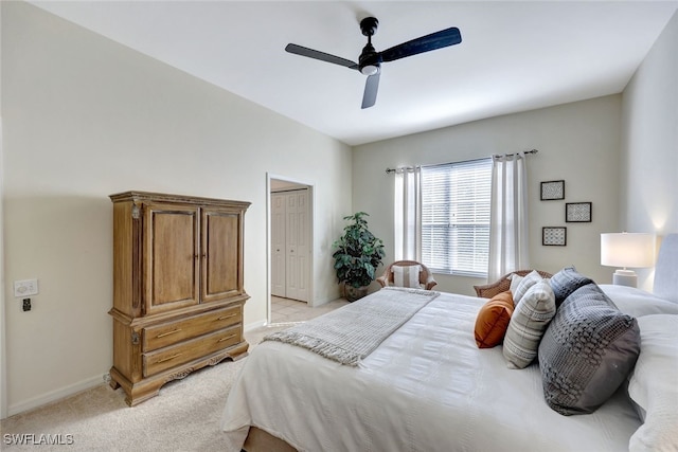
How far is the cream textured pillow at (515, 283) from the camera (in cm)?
220.1
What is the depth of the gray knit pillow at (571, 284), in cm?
153.6
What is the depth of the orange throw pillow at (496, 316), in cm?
158.6
